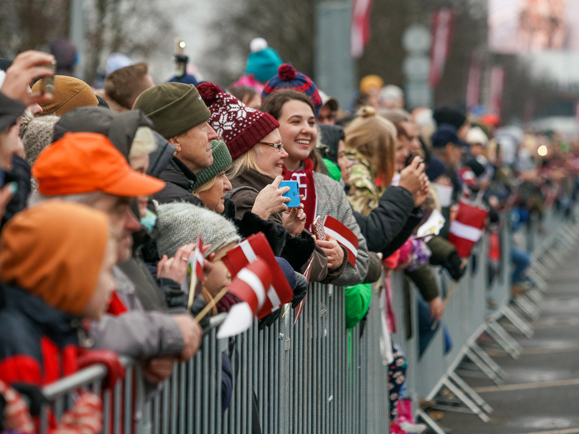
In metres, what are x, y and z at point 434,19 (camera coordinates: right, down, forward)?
(4.49, -6.12, 57.72)

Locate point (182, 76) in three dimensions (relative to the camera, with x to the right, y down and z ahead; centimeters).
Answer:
(-74, -97, 1284)

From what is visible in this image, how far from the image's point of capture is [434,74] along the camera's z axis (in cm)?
5800

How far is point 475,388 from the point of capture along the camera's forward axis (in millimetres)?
16889

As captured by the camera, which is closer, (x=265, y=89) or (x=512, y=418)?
(x=265, y=89)

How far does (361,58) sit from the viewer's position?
3002 inches

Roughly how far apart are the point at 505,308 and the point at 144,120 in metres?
17.1

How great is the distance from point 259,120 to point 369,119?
11.5 ft

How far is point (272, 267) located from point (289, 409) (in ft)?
4.20

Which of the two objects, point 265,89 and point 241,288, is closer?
point 241,288

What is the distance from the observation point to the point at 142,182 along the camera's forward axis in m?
5.64

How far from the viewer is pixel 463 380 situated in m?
17.4

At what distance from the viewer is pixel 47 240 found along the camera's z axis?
15.0 ft

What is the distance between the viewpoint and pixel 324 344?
8.84 meters

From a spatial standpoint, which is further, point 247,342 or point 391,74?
point 391,74

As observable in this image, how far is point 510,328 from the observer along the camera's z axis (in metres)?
23.2

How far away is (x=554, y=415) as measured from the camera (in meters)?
14.8

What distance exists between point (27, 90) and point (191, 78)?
6.88 metres

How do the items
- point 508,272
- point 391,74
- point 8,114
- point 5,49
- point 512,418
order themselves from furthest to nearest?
1. point 391,74
2. point 5,49
3. point 508,272
4. point 512,418
5. point 8,114

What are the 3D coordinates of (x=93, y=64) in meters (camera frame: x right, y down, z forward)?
(-4.86, -3.77, 46.13)

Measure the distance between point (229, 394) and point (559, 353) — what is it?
13.8 metres

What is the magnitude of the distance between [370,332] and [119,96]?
2.41 meters

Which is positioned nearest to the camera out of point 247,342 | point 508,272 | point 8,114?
point 8,114
